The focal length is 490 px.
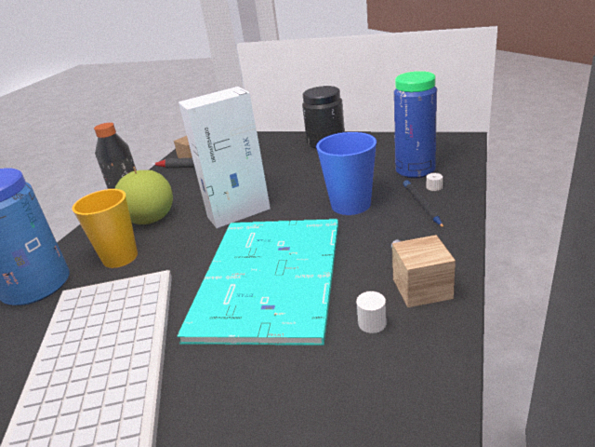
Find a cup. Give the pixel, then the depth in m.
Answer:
[108,225], 0.609 m

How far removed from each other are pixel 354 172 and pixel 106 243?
0.331 metres

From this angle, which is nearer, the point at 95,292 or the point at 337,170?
the point at 95,292

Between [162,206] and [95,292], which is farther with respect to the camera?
[162,206]

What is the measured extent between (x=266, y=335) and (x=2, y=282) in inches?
13.02

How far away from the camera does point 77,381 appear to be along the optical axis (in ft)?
1.518

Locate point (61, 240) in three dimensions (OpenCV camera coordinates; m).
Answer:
(-0.350, 0.026, 0.728)

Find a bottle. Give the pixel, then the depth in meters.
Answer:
(112, 155), 0.756 meters

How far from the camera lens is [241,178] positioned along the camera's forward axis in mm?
687

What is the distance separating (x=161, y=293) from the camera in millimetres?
563

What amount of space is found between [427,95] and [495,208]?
1636 millimetres

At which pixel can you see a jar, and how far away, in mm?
(322, 114), 857 mm

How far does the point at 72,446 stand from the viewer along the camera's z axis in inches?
15.68

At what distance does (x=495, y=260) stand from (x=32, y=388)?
1.714 m

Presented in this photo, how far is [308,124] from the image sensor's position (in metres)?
0.882

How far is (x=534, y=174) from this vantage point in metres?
2.378

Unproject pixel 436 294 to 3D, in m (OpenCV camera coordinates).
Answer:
(0.145, 0.074, 0.510)

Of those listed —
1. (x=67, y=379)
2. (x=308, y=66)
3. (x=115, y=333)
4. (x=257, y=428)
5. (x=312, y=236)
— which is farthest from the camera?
(x=308, y=66)

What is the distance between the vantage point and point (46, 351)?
49.9 centimetres

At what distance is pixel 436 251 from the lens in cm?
50.7
